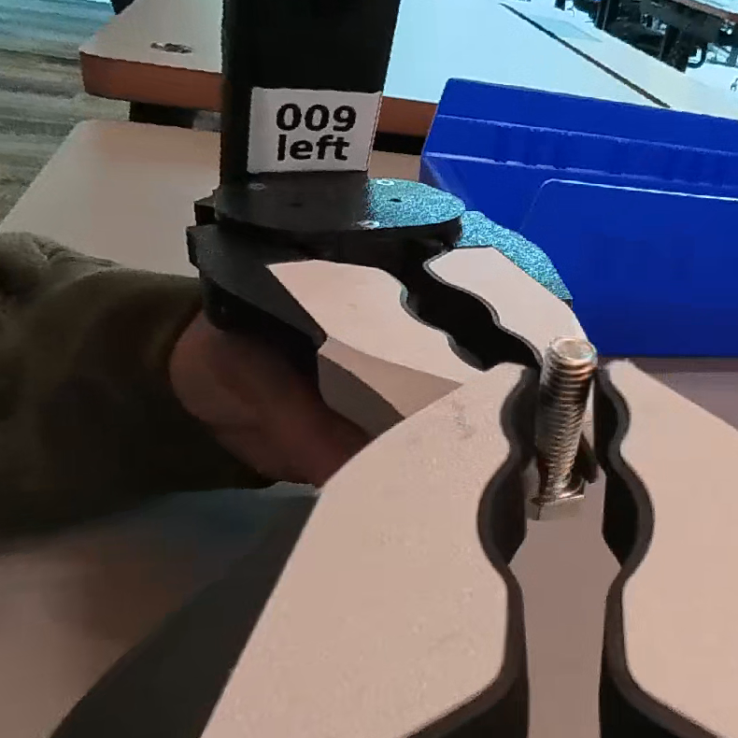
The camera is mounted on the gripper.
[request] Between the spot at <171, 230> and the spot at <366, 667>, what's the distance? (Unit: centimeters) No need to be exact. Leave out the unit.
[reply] 47
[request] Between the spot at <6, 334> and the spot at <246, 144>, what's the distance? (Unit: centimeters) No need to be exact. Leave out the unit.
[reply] 10
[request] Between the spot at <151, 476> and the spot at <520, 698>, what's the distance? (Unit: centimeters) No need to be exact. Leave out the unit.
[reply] 22
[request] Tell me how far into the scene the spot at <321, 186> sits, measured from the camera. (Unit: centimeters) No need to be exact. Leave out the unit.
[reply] 25
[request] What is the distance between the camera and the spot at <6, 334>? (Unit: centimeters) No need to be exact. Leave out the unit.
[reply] 28
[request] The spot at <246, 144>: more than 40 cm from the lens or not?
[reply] nope
